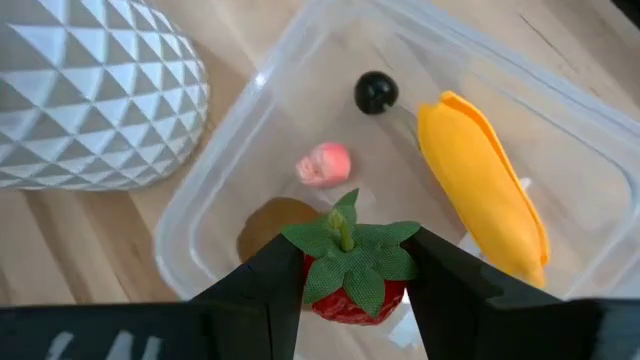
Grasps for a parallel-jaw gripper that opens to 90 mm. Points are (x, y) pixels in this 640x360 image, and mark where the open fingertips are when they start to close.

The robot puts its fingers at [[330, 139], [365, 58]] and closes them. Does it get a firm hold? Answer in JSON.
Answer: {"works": false, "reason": "slips"}

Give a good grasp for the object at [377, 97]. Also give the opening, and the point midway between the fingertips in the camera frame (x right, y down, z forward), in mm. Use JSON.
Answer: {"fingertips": [[368, 134], [386, 65]], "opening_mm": 43, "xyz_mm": [31, -49, 196]}

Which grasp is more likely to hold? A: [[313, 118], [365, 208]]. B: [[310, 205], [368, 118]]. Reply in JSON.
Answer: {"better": "A", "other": "blocked"}

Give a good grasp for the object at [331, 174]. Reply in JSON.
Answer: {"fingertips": [[283, 165], [375, 173]]}

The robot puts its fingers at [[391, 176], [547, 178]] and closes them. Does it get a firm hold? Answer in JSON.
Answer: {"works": true}

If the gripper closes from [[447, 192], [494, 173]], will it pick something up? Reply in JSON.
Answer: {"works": false, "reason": "too_narrow"}

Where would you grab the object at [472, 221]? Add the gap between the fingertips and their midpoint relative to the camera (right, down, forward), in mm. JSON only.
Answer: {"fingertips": [[424, 205], [519, 160]], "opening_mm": 56, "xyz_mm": [80, 1, 179]}

